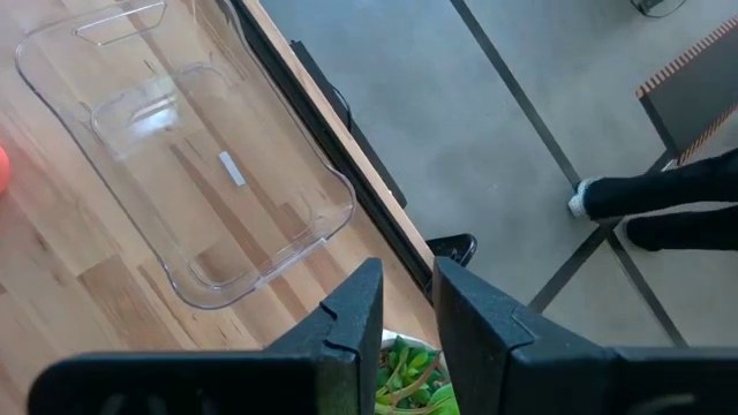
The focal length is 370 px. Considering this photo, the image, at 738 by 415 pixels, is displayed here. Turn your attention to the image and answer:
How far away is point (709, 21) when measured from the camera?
8.236 feet

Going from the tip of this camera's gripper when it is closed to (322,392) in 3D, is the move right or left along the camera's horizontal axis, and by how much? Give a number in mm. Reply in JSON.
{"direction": "left", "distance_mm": 16}

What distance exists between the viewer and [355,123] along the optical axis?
4.582 ft

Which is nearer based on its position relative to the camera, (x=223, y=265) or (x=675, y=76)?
(x=223, y=265)

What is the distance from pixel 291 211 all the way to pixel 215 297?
12.1 centimetres

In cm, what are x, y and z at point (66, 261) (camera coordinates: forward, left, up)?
(34.5, 28.8, -4.8)

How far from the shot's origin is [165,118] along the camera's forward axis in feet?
1.306

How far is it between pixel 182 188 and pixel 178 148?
4.4 centimetres

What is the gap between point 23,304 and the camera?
0.328 meters

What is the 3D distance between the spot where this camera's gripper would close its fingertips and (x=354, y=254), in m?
0.343

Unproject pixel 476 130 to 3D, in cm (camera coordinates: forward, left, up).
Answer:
(161.2, -43.2, 33.7)

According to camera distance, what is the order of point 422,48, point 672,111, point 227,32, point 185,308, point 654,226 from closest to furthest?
point 185,308
point 227,32
point 422,48
point 654,226
point 672,111

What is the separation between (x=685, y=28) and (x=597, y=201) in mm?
1669

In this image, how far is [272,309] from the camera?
404 millimetres

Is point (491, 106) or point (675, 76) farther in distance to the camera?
point (675, 76)

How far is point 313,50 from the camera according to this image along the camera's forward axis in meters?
1.389

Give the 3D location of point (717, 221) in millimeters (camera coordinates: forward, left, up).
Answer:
(1468, -1350, -50)

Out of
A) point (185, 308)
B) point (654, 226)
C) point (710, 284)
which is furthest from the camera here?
point (710, 284)

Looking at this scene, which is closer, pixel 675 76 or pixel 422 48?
pixel 422 48

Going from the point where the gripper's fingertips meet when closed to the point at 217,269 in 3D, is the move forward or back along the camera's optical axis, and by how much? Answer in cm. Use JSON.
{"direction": "forward", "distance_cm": 28.2}

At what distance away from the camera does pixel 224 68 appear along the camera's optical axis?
1.413 ft

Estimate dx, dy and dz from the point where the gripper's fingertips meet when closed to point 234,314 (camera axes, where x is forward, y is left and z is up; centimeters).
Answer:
(28.0, 15.8, -9.1)

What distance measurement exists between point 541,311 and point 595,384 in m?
1.723

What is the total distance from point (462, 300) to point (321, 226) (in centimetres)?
37.0

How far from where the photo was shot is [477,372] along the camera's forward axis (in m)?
0.072

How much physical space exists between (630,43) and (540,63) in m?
0.762

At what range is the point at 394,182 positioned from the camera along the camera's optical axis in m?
1.416
